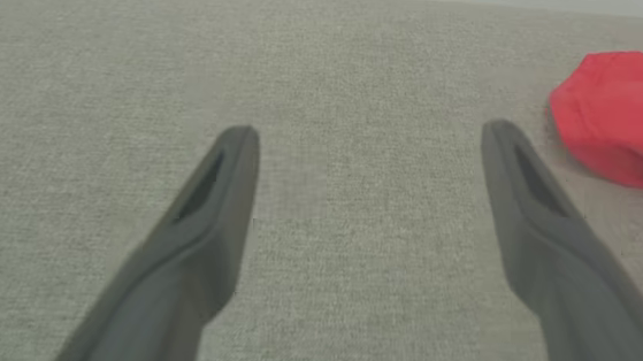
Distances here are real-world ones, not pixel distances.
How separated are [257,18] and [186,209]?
0.317m

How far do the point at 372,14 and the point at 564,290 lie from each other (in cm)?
35.7

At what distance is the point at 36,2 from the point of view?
399 mm

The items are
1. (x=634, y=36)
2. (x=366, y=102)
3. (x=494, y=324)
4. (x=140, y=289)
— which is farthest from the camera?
(x=634, y=36)

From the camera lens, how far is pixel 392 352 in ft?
0.652

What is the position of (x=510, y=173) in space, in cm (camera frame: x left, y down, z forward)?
(-3.0, -0.1, 8.7)

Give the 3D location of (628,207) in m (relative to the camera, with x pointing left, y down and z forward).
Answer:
(-0.139, 0.013, 0.245)

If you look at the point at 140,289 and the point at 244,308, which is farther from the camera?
the point at 244,308

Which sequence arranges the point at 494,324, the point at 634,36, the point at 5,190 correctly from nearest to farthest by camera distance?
the point at 494,324 < the point at 5,190 < the point at 634,36

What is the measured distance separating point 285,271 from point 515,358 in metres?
0.088

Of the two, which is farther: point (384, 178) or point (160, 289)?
point (384, 178)

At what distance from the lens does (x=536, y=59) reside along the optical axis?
1.121 ft

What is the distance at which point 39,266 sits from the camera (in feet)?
0.736

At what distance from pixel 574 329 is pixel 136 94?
0.899 ft

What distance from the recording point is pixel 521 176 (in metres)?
0.086

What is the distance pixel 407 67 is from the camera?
12.97 inches

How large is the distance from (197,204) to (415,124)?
8.25 inches

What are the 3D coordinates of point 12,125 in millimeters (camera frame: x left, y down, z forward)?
(145, -27, 281)

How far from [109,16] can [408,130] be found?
222mm

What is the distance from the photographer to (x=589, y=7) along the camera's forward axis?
0.593 m

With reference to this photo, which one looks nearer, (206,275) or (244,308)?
(206,275)

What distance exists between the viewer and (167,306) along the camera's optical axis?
0.245 feet

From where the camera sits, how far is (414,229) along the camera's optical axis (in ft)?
0.771
